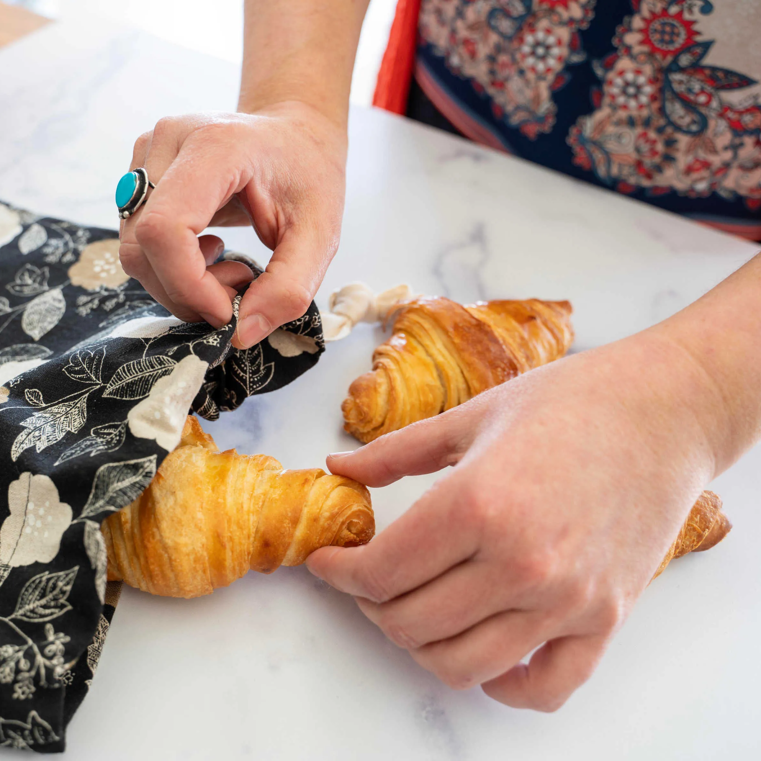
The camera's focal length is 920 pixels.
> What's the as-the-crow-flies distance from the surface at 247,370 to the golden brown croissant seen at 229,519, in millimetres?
78 mm or so.
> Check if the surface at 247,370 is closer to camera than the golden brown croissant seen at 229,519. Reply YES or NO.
NO.
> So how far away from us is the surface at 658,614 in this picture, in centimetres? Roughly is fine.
I'd say 35 cm.
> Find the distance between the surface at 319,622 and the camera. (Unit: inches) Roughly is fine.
13 in from the camera.
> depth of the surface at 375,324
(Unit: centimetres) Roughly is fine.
The surface at 375,324 sits about 45 cm away.
